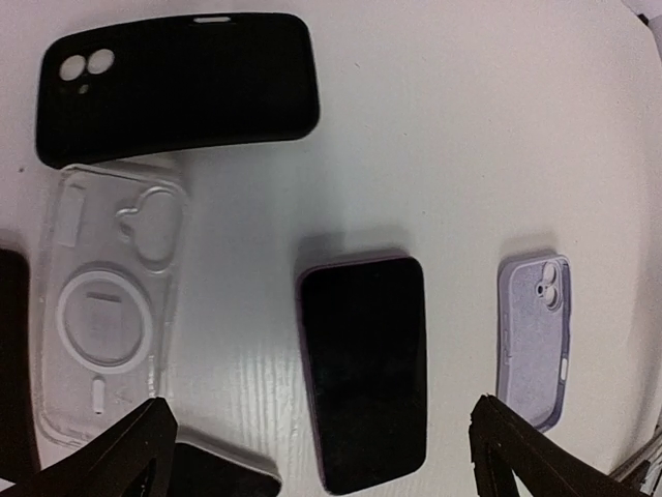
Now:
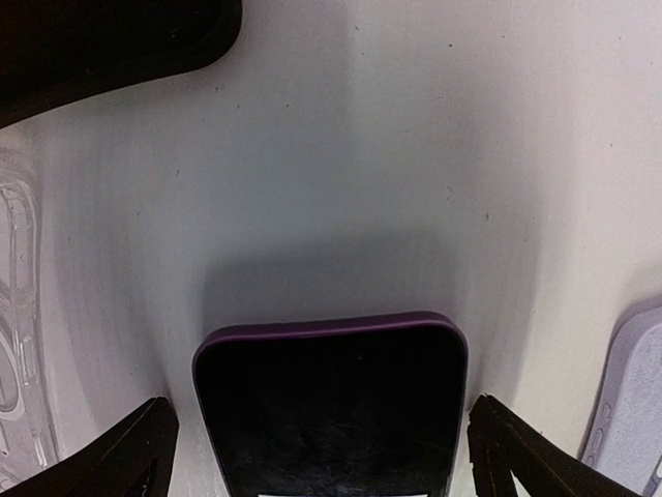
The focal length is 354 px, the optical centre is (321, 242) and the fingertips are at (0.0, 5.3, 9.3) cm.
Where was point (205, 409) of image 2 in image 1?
[302, 312]
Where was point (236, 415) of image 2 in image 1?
[319, 314]
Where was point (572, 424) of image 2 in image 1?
[488, 327]
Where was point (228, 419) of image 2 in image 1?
[314, 317]
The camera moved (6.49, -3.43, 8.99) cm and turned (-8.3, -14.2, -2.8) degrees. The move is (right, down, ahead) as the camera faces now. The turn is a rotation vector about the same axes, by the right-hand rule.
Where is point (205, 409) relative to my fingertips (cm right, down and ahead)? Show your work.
In image 1: (302, 312)
Lens distortion: too large to triangulate
Depth ≈ 8.4 cm
Right of the camera ≈ -3.1 cm
Down from the camera ≈ 4.5 cm
Offset = (right, down, depth) - fingertips = (-3.1, 4.5, 8.4) - (0.0, 5.3, 9.3) = (-3.1, -0.8, -0.9) cm
Is that point where the fingertips would close? maybe
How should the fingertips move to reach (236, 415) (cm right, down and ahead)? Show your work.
In image 1: (319, 314)
Lens distortion: significant, but it mostly cancels in the depth
Without the rotation = (319, 314) rotated by (8.3, 14.2, 2.8) degrees = (405, 265)
Shift in x = 405 - 236 = 169 px
Pixels from centre = 405 - 321 = 84 px
Depth = (focal length × move right - pixels from centre × move ahead) / shift = (354 × 6.49 - 84 × 8.99) / 169 = (2297.46 - 755.16) / 169 = 1542.3 / 169 = 9.1 cm
Right of the camera ≈ -2.4 cm
Down from the camera ≈ 5.0 cm
Offset = (right, down, depth) - fingertips = (-2.4, 5.0, 9.1) - (0.0, 5.3, 9.3) = (-2.4, -0.3, -0.2) cm
Is that point where the fingertips would close? maybe
